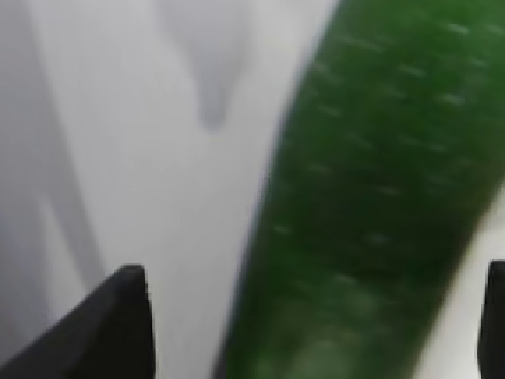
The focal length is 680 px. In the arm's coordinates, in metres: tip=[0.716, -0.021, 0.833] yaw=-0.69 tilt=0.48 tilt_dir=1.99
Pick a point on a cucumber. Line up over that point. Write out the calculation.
Cucumber: pixel (434, 70)
Going straight down, the gripper lands at: (321, 301)
Gap right in the picture: about 0.019 m
Gap up in the picture: about 0.043 m
Picture right, in the arm's axes = (cos(yaw), sin(yaw)) = (cos(-0.69), sin(-0.69)) = (0.771, -0.637)
Picture up, in the arm's axes = (-sin(yaw), cos(yaw)) = (0.637, 0.771)
Move = gap right * picture right + gap up * picture up = 0.019 * (0.771, -0.637) + 0.043 * (0.637, 0.771) = (0.042, 0.021) m
Goal = tip + move = (0.716, -0.021) + (0.042, 0.021) = (0.758, 0.000) m
Distance to move = sqrt(0.042^2 + 0.021^2) = 0.047 m
Lined up before moving (within 0.02 m)? 0.047 >= 0.02, so no
